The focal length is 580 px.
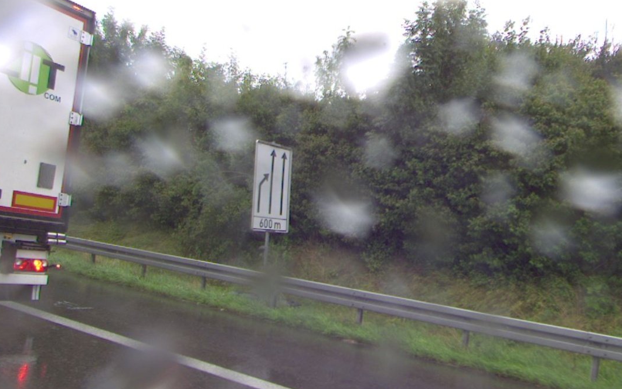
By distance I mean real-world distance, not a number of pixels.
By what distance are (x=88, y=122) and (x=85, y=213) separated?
1.15 meters

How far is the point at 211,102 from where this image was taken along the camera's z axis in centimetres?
1964

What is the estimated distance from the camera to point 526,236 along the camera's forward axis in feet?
39.5

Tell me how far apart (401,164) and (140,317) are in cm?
887

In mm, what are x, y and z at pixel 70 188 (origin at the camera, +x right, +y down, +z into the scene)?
(-3113, -55, 7965)

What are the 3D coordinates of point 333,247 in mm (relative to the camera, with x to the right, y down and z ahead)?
(662, 1444, 16329)

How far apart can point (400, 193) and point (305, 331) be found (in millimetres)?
5328

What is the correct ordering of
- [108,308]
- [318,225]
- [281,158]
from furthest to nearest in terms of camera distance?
[318,225] > [281,158] > [108,308]

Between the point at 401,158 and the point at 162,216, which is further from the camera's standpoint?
the point at 162,216

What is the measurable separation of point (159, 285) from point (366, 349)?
566 cm

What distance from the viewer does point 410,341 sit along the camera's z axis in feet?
29.6

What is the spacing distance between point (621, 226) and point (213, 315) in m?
9.12

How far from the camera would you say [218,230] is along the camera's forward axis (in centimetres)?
1716

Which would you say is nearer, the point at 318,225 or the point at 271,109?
the point at 318,225

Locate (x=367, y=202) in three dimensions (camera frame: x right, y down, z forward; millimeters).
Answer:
(1456, 202, 14811)

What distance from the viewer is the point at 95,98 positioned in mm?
8026

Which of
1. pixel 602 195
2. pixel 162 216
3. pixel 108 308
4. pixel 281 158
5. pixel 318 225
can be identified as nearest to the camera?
pixel 108 308

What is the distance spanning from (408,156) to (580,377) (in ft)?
26.9

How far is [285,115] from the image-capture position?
17952 millimetres

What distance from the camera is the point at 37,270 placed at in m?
7.72

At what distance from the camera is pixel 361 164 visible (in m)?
15.2

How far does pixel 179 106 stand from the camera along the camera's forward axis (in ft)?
61.7

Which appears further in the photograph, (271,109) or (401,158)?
(271,109)
